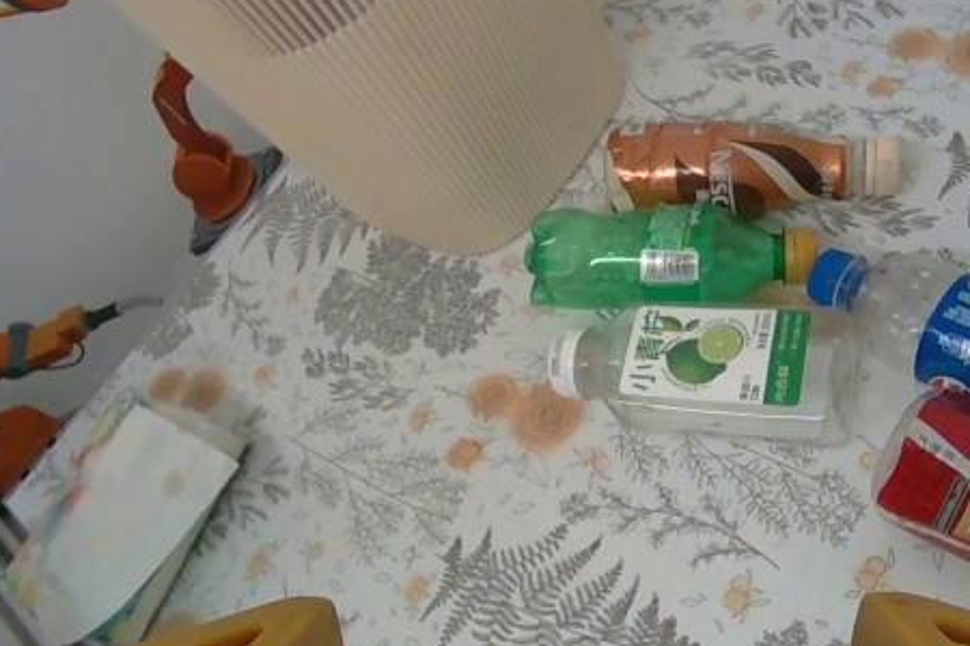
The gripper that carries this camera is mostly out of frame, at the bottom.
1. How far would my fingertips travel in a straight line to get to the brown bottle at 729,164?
40.8 centimeters
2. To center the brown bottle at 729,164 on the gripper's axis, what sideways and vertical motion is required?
7.6 centimeters to the right / 5.5 centimeters down
